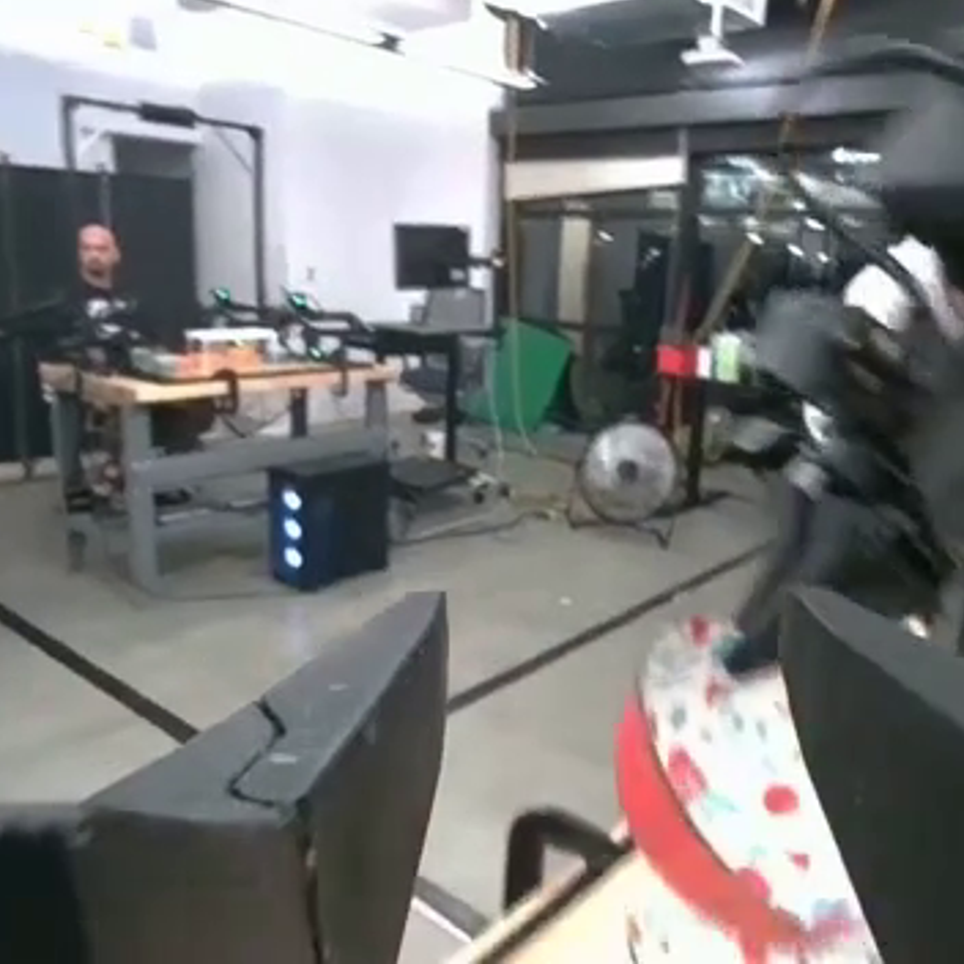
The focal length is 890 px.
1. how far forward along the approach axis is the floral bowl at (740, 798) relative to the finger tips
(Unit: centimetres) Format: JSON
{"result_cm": 15.6}
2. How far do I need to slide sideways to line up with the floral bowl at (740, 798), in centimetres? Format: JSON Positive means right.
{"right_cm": 5.8}
